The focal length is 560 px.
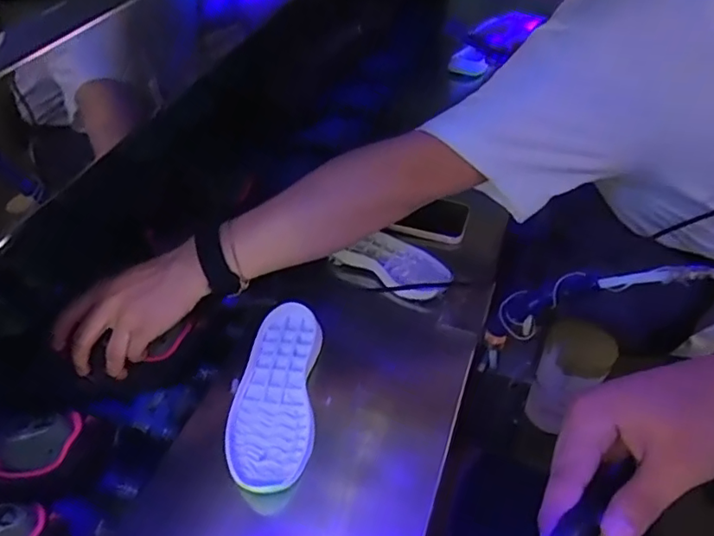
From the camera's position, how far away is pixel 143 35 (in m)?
1.03

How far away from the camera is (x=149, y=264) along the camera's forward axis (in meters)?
0.53

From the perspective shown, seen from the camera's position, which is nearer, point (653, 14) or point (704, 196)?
point (653, 14)

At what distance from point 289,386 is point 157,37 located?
79.4cm

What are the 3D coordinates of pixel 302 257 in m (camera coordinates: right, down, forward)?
(-0.054, -0.011, 0.548)

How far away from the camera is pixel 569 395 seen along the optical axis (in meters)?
0.63

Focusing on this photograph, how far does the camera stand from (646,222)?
686 mm

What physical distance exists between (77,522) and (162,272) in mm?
236

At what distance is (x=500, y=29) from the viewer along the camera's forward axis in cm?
94.0

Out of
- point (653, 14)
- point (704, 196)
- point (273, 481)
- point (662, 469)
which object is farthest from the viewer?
point (704, 196)

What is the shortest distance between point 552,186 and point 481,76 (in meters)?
0.54

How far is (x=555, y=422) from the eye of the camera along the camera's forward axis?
2.205 feet

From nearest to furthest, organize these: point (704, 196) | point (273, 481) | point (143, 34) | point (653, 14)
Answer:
point (273, 481)
point (653, 14)
point (704, 196)
point (143, 34)

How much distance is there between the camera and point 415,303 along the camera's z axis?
25.93 inches

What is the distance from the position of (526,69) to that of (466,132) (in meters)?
0.09

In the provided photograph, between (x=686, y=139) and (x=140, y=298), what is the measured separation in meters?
0.59

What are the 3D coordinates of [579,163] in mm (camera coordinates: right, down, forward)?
(224, -105, 566)

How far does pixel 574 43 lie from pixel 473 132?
0.14 m

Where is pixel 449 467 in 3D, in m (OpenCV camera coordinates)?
(0.111, 0.241, 0.678)

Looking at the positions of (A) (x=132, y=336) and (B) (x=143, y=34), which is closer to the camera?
(A) (x=132, y=336)

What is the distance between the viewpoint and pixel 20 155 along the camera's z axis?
3.235ft

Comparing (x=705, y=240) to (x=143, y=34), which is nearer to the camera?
(x=705, y=240)

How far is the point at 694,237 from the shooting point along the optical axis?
0.67 metres
